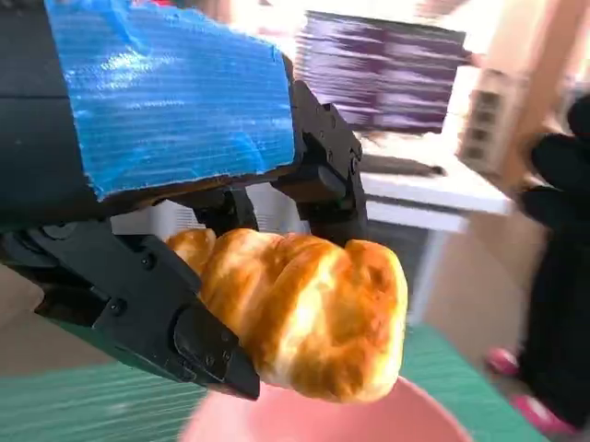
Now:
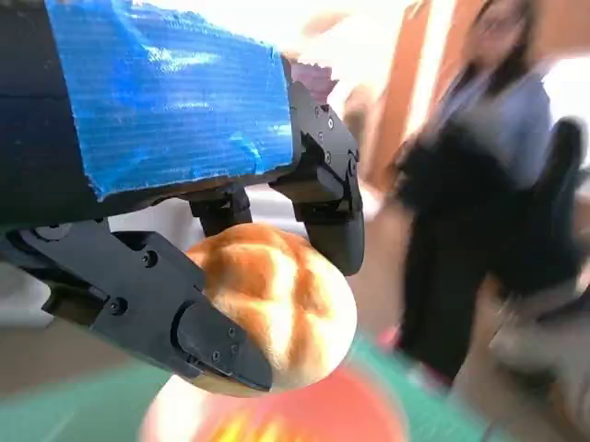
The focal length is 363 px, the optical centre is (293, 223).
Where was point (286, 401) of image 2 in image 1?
[357, 429]
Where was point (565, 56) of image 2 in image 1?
out of view
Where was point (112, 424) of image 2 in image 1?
[174, 409]
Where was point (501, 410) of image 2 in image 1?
out of view
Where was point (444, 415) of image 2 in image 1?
out of view
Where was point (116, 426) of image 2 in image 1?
[177, 412]
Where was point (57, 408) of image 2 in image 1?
[129, 379]
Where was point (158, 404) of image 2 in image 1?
[198, 412]
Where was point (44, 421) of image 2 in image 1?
[116, 390]
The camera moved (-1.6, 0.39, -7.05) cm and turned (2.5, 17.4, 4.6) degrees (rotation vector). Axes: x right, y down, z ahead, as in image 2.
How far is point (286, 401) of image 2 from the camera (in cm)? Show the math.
In image 1: (357, 429)
Lens distortion: small
Without the rotation = (357, 429) rotated by (-2.5, -17.4, -4.6) degrees = (263, 446)
Shift in y = 446 - 401 = 45 px
Pixels from centre = 446 - 223 = 223 px
Depth = (focal length * move down - pixels from centre * move ahead) / shift = (363 * 0.39 - 223 * (-7.05)) / 45 = (141.57 - (-1572.15)) / 45 = 1713.72 / 45 = 38.1 cm
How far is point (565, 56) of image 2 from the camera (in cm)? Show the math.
In image 1: out of view, so can't triangulate
Depth by eye ≈ 196.1 cm
